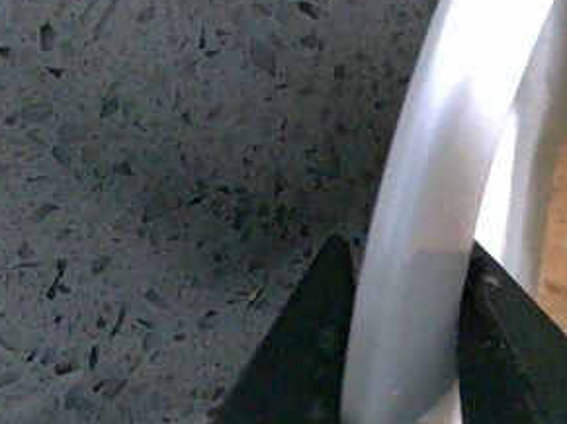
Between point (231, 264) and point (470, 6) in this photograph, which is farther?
point (231, 264)

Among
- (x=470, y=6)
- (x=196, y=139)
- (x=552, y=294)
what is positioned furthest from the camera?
(x=552, y=294)

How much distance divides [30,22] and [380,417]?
0.170 ft

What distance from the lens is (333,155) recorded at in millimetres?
101

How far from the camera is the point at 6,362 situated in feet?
0.284

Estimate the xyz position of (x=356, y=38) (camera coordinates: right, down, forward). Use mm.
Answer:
(9, -22, 96)

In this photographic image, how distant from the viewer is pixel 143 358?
0.096 m

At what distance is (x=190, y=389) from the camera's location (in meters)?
0.102

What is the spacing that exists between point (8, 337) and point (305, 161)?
0.130ft

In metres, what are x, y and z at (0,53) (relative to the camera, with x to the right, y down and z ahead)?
(-0.026, -0.015, 0.073)

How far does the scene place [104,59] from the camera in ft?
0.259

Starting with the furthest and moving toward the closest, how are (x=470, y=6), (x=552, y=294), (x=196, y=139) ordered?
(x=552, y=294) > (x=196, y=139) > (x=470, y=6)

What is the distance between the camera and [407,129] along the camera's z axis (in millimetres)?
72

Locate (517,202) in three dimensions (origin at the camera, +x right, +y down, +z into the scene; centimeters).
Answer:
(3.3, -0.1, 10.9)

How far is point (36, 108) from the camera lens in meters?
0.077

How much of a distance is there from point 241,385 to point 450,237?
0.081 feet

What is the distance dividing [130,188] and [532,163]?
0.184ft

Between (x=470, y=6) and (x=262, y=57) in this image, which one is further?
(x=262, y=57)

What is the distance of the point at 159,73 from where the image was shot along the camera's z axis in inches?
3.26

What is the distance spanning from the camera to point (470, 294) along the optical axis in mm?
88
